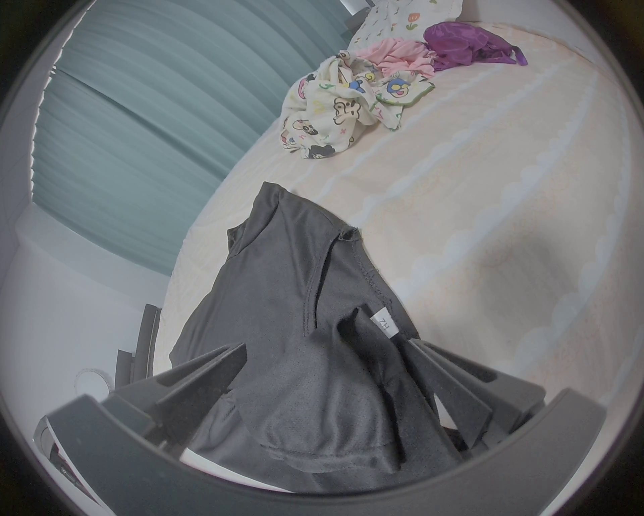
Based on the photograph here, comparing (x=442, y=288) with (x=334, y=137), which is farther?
(x=334, y=137)

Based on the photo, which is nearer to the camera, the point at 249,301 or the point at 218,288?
the point at 249,301

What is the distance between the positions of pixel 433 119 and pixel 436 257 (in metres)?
0.173

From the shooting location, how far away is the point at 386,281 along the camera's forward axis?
0.120 m

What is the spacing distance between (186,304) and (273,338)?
1.493ft

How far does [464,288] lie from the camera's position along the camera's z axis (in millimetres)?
86

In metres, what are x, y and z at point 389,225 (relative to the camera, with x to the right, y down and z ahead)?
(0.056, -0.027, 0.135)

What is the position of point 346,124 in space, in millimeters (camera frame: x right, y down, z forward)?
(32, -170, 187)

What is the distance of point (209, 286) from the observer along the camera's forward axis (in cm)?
34.5

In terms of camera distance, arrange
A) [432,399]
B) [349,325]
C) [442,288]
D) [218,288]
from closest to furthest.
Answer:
1. [432,399]
2. [442,288]
3. [349,325]
4. [218,288]

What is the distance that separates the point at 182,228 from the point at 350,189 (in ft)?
6.676

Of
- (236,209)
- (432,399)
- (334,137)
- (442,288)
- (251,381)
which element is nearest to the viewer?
(432,399)

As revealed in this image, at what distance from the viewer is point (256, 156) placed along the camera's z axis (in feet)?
2.038

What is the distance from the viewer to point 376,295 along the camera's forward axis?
118 mm

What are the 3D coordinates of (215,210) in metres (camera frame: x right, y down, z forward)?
(-0.463, -0.208, 0.672)

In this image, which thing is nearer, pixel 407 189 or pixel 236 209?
pixel 407 189

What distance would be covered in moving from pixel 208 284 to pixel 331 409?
1.232 ft

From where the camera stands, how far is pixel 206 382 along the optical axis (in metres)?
0.053

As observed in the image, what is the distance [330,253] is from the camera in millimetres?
155

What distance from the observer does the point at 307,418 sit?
0.328ft

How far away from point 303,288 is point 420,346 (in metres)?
0.110

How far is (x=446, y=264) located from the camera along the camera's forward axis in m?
0.098

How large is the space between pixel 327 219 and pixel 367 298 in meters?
0.088
